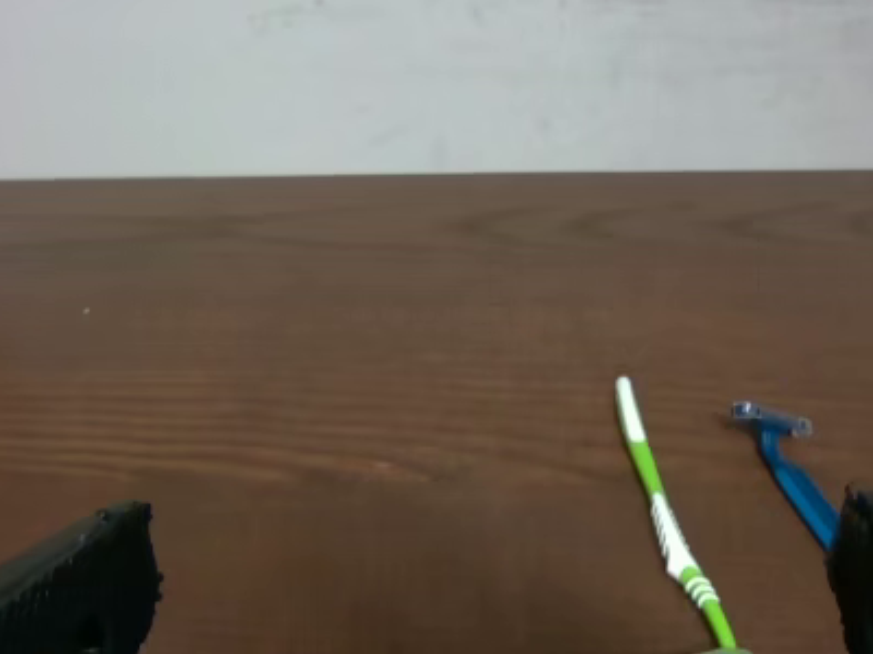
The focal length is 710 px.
Operator: At what distance from the camera does the green-and-white toothbrush seen at (688, 574) appear (centimetres)?
Robot: approx. 26.7 centimetres
Operator: What lateral offset do the fingertips have to make up to be aligned with the green-and-white toothbrush seen at (688, 574) (centimetres)?
Robot: right: 8.0 centimetres
